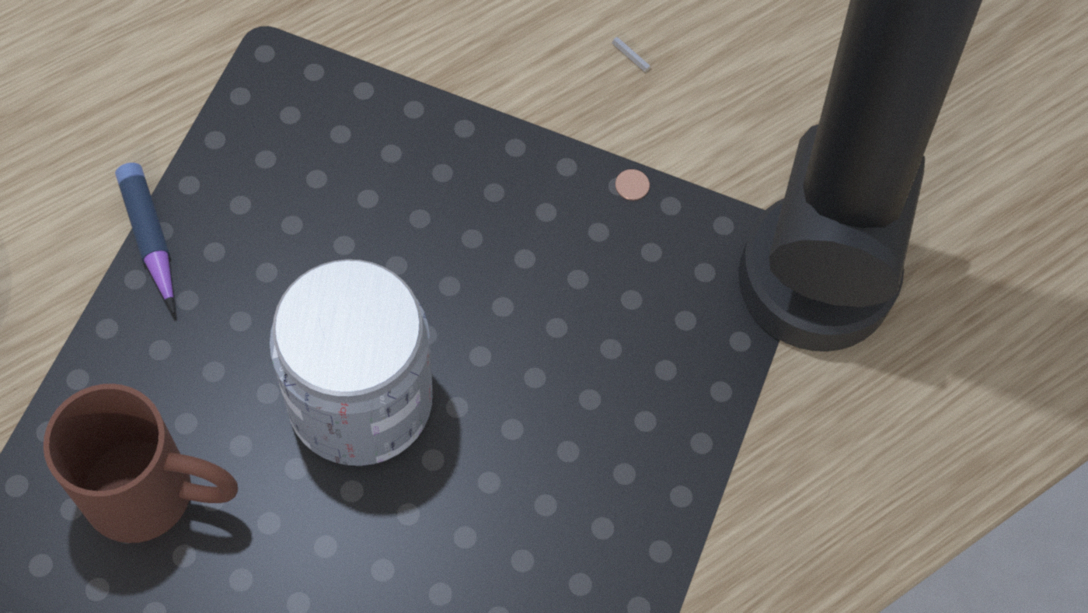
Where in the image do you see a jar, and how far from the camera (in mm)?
[353, 362], 846 mm

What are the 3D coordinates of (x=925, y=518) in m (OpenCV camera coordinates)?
(0.233, 0.129, 0.946)

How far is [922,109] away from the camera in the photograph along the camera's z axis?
0.768 meters

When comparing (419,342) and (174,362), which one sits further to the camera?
(174,362)

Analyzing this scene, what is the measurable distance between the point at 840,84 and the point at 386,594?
0.393 meters

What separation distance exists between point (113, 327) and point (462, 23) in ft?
1.041

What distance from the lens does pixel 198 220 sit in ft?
3.298

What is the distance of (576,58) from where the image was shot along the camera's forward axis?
1.070 metres

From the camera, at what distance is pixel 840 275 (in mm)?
903

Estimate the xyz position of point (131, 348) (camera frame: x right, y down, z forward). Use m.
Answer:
(-0.257, 0.026, 0.967)

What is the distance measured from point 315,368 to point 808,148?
31.7 centimetres

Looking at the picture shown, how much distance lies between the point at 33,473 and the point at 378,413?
22.8cm

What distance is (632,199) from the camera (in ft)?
3.363

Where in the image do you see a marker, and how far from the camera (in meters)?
(146,226), 0.982 meters

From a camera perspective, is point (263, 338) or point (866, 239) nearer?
point (866, 239)

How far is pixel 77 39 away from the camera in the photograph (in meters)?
1.058

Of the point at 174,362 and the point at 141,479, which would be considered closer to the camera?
the point at 141,479

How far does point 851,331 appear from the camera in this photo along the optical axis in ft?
3.150

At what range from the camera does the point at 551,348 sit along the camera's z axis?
98.0 centimetres
